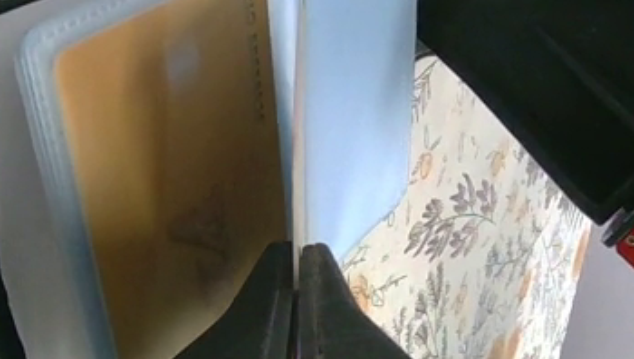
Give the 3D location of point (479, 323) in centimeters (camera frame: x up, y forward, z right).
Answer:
(-7.1, 39.0, 8.0)

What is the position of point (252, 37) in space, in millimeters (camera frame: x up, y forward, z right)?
(25, 139, -12)

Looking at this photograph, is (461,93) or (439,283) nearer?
(461,93)

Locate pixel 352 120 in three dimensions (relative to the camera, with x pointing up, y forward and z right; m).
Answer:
(0.014, 0.190, 0.009)

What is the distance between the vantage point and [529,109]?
0.21 metres

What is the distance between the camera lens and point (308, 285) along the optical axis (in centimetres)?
11.8

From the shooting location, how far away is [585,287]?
2.308 ft

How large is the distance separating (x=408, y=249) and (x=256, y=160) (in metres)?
0.14

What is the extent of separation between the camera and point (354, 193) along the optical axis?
7.86 inches

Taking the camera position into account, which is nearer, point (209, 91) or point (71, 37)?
point (71, 37)

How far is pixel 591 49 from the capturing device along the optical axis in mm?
199

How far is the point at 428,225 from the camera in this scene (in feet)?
0.96

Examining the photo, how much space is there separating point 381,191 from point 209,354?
0.420 feet

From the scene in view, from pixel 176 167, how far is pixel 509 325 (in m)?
0.36

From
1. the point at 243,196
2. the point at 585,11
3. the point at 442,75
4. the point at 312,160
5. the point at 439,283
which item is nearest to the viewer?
the point at 243,196

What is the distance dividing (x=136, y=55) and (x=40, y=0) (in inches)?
0.65

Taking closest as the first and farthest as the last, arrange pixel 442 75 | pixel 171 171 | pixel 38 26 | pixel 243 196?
pixel 38 26 → pixel 171 171 → pixel 243 196 → pixel 442 75

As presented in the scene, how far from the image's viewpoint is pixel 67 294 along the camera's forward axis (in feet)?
0.37

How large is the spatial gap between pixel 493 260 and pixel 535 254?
9.4 cm

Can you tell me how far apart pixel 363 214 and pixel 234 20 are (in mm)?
87

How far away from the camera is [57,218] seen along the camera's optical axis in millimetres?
106

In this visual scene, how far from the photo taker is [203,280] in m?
0.14

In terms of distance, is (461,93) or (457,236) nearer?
(461,93)
